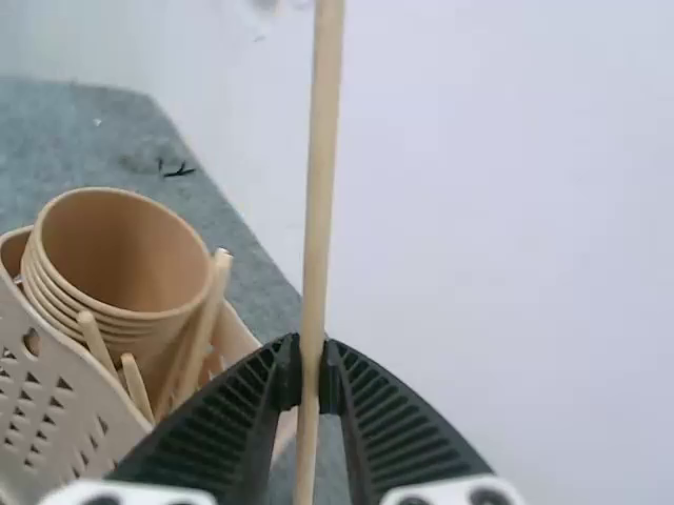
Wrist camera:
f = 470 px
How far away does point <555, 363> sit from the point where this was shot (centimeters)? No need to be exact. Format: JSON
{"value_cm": 40}
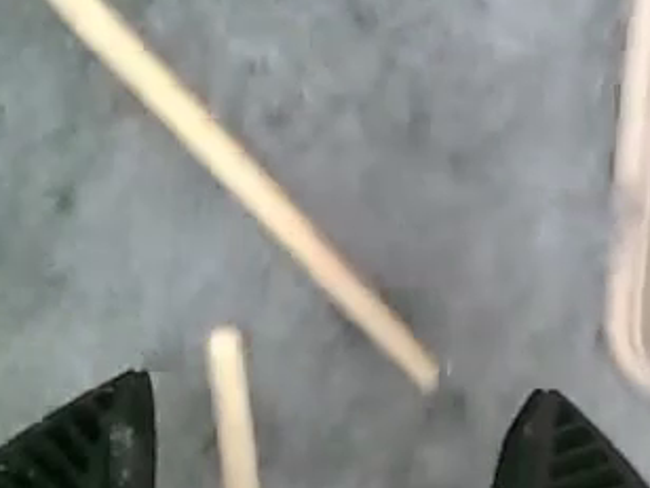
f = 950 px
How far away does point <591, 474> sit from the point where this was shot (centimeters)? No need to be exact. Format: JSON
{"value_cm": 11}
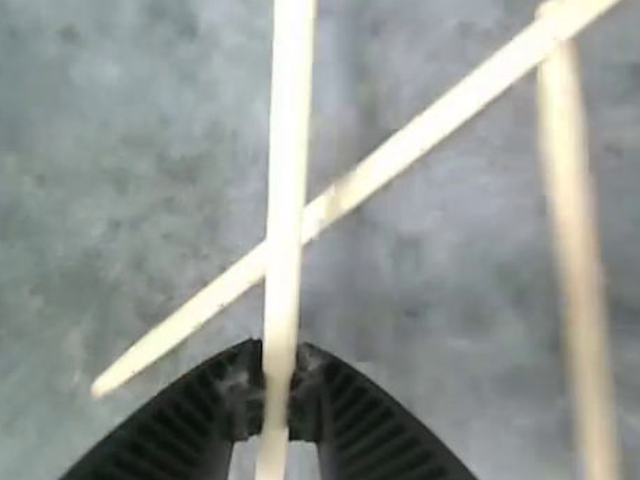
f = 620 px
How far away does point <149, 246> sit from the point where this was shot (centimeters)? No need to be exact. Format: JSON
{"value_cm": 13}
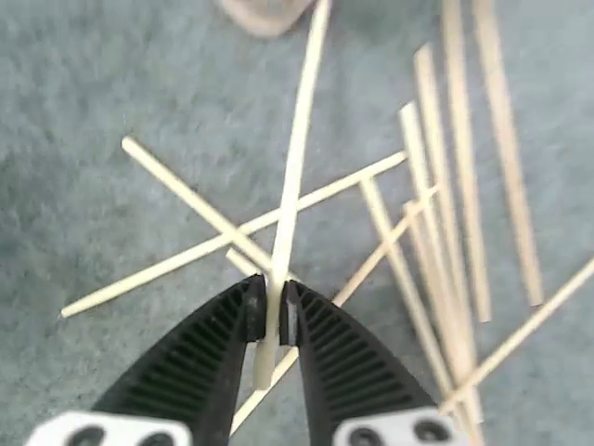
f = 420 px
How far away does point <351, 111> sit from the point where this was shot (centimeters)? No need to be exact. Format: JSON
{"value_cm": 23}
